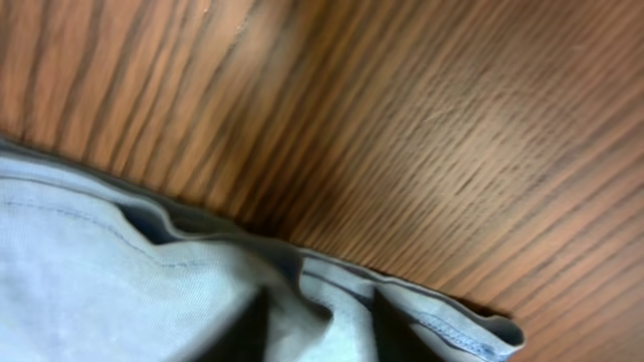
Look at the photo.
The left-right offset of the grey garment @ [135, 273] with respect to the end effector is 0.064 metres to the left.
The grey garment lies ahead of the gripper tips, along the gripper axis, by 0.017 metres.
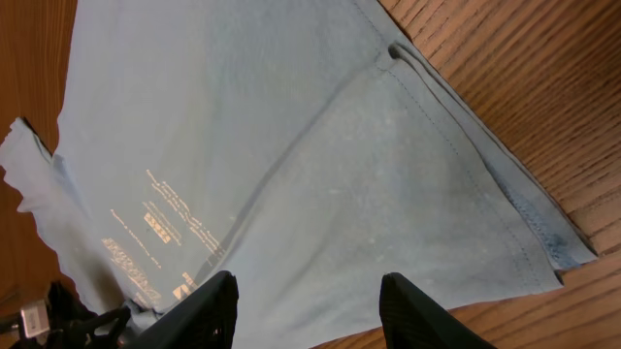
The left-right offset of the fabric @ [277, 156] with respect to the end effector is 0.023 metres to the left.
The fabric lies ahead of the gripper tips, along the gripper axis, by 0.143 metres.
